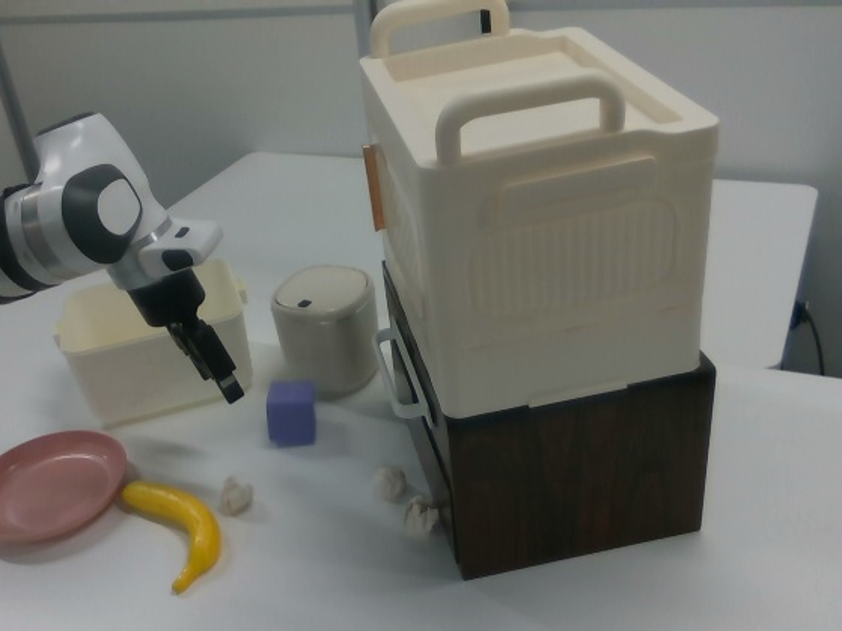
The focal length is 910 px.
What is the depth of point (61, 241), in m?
0.846
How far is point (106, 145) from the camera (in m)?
0.915
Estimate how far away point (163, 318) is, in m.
1.001
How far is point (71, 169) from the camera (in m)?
0.870
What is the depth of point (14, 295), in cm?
91.0
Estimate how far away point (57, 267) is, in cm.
86.8
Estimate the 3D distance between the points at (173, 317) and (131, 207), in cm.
14.6
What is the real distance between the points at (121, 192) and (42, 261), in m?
0.101
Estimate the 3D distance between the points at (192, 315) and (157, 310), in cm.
3.8
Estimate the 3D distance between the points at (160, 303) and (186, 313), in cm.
3.0
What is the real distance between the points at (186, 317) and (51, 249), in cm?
18.9
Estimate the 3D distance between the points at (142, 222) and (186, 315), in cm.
11.5
